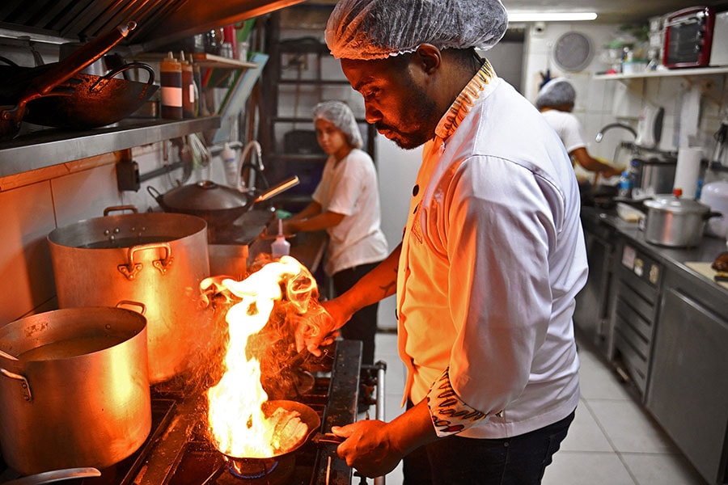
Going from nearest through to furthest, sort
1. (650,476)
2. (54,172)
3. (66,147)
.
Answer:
1. (66,147)
2. (54,172)
3. (650,476)

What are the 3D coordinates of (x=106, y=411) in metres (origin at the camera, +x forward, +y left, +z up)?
(0.99, 0.46, -0.30)

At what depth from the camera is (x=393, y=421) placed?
1.12 m

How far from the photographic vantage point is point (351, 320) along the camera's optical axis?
3158mm

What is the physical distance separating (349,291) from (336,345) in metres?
0.19

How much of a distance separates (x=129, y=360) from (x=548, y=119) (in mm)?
3812

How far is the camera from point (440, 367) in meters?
1.22

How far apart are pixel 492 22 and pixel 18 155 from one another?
87 centimetres

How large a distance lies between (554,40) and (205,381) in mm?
4509

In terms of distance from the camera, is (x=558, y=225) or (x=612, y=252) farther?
(x=612, y=252)

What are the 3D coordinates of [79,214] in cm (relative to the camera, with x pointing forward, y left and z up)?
(163, 84, 8)

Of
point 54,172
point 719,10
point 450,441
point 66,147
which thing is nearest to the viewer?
point 66,147

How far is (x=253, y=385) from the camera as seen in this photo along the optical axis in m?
1.25

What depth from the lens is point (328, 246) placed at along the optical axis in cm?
331

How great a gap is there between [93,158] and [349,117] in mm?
1699

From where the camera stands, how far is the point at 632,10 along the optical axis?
4.16 meters

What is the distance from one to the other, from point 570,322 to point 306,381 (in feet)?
2.25

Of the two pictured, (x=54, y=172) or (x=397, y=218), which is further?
(x=397, y=218)

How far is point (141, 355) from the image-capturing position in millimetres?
1052

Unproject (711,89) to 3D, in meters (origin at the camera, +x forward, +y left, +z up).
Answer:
(3.62, -2.27, 1.00)

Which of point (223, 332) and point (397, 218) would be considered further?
point (397, 218)

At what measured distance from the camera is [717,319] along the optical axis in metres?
2.35

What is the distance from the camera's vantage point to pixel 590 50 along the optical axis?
191 inches
